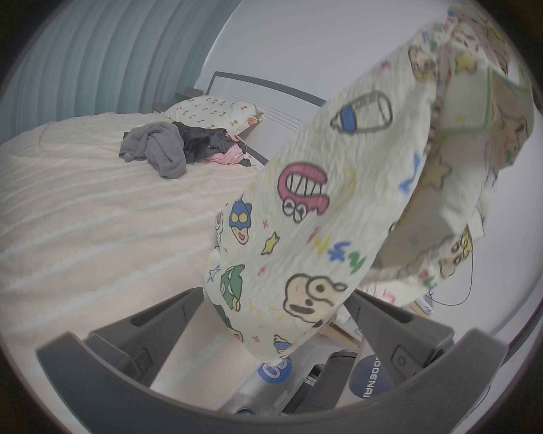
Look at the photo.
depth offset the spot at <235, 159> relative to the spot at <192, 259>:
0.403 metres.
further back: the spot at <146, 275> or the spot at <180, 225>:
The spot at <180, 225>.
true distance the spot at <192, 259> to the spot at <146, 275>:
0.085 metres.
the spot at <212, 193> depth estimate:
0.414 metres.
